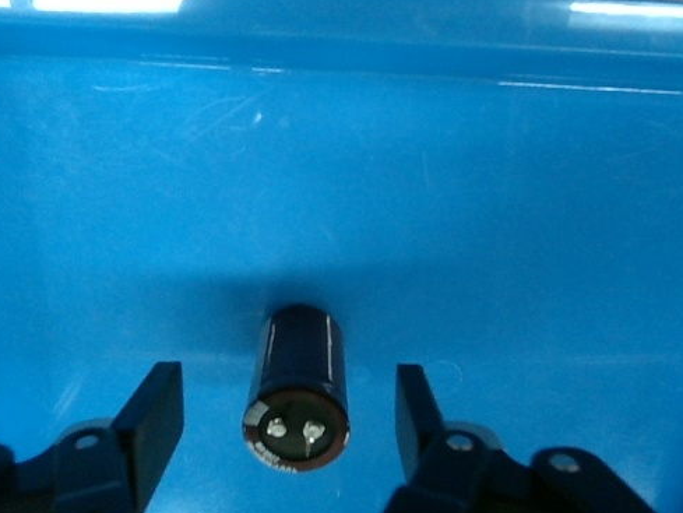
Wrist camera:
Operator: How wide is the capacitor seen at <296, 431> from the gripper's point of view? Measure in mm.
Robot: 27 mm.
Operator: Distance of the capacitor seen at <296, 431> from the lens? Measure in mm.
Robot: 152 mm.
Operator: How long is the capacitor seen at <296, 431> at its longest point? Measure in mm.
Robot: 53 mm.
Operator: how far is the blue tray seen at <123, 162> from the capacitor seen at <296, 431> in real life
Measure in mm.
Robot: 99 mm.
Operator: Tell me the distance between the camera and the blue tray seen at <123, 162>. Measure in mm.
Robot: 175 mm.
